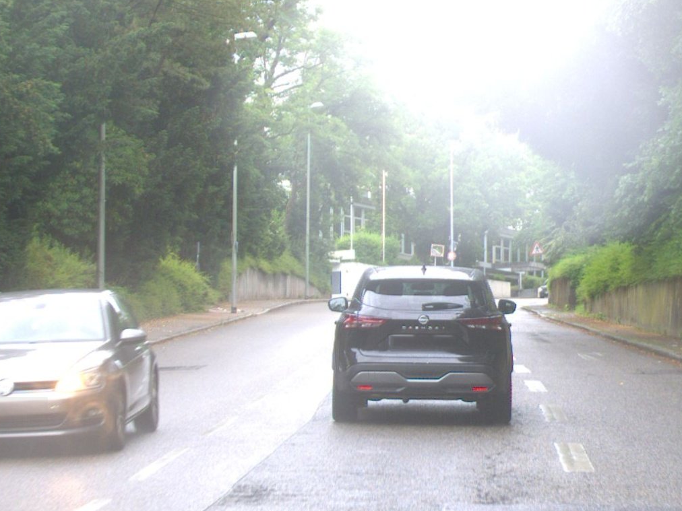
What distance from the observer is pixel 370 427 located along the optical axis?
22456 mm

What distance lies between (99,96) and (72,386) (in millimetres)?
27764

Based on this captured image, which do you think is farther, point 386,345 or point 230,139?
point 230,139

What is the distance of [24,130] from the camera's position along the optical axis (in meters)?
40.7

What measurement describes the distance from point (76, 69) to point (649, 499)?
106 feet

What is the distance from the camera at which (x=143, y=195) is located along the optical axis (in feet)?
206

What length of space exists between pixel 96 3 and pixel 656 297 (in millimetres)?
23033

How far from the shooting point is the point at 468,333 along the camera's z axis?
73.4 ft

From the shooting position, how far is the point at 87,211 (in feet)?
198

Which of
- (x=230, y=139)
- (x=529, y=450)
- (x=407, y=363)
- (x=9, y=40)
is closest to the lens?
(x=529, y=450)

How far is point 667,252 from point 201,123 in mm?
16591

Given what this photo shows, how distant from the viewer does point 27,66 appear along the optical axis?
42.4 m

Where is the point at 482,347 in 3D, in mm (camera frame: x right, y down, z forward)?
(1370, 889, 22363)

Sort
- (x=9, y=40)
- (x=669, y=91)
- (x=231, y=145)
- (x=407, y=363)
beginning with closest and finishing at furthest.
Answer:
(x=407, y=363)
(x=9, y=40)
(x=669, y=91)
(x=231, y=145)

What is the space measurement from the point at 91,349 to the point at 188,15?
4077cm

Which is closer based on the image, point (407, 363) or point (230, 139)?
point (407, 363)

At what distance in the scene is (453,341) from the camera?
2236cm

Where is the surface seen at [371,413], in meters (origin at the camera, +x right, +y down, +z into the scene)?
(0.29, 1.52, 22.32)

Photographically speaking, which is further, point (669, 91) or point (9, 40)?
point (669, 91)

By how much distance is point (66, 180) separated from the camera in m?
50.1

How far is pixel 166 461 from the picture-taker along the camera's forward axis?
18.4m

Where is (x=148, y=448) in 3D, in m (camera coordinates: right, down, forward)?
(-1.67, 1.66, 20.08)

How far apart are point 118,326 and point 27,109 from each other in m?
20.6
